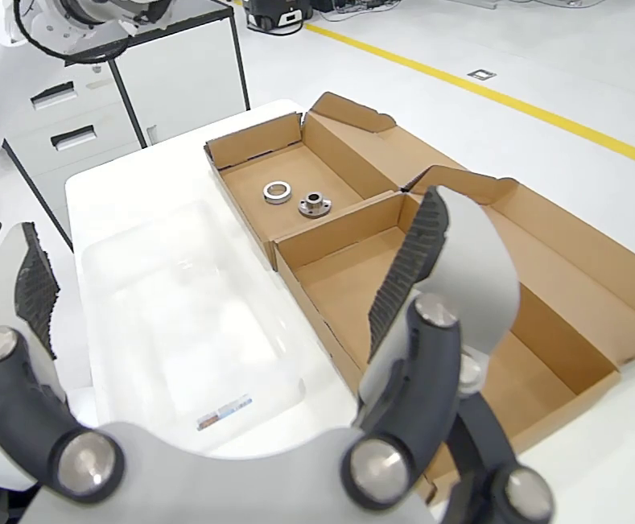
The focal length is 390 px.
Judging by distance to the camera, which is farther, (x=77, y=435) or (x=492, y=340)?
(x=492, y=340)

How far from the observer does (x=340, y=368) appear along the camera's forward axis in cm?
46.8

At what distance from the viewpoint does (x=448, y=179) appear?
25.34 inches

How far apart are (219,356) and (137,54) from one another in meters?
0.85

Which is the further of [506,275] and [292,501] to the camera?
[506,275]

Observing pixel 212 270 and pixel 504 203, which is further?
pixel 504 203

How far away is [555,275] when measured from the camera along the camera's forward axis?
62.1 cm

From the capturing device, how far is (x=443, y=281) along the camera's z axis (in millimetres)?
87

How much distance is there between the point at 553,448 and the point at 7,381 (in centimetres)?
49.6

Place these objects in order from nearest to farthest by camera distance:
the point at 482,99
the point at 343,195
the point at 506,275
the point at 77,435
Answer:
1. the point at 77,435
2. the point at 506,275
3. the point at 343,195
4. the point at 482,99

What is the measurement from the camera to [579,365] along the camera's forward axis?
0.46 m

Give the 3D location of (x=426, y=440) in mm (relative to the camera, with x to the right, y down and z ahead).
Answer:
(16, 28, 69)

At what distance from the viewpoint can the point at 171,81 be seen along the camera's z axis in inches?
39.38

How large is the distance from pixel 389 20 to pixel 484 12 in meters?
0.79

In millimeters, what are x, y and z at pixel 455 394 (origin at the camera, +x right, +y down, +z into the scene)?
(23, 23, 75)

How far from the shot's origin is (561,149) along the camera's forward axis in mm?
2001

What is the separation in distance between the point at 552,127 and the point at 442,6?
2146 mm

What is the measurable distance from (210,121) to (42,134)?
1.616 feet

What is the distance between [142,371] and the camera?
48.6cm

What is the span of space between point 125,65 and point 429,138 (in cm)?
165.9

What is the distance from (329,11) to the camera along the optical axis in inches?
142.98

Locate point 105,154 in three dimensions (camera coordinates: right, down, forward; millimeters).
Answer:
(-644, -317, 1040)

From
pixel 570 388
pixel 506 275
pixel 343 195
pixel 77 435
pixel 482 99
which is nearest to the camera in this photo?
pixel 77 435
